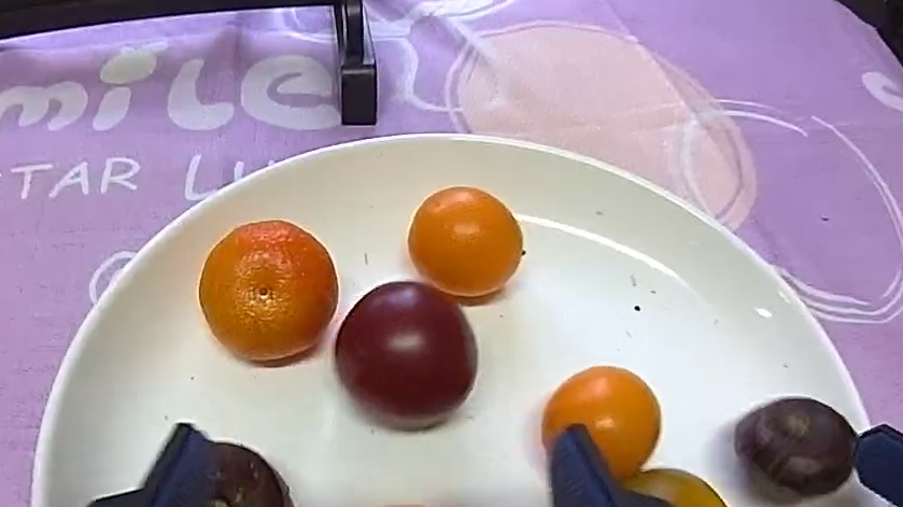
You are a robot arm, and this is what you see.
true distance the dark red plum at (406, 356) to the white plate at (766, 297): 14 centimeters.
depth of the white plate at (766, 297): 21 centimeters.
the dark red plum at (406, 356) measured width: 4 centimeters.
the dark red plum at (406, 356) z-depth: 18 centimeters.
